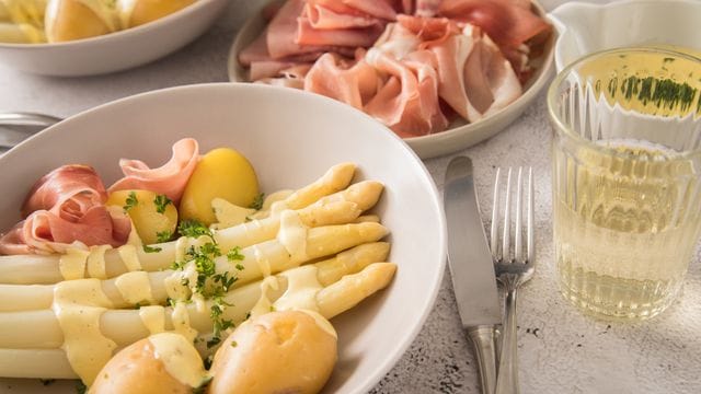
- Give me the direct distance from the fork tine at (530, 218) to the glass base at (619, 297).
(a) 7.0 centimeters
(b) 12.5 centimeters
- a
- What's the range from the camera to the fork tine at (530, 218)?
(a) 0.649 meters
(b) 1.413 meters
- a
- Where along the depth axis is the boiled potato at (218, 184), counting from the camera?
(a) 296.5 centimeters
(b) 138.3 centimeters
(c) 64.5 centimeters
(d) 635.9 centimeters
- c
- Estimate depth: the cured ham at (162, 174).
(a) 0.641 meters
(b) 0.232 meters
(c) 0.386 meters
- a
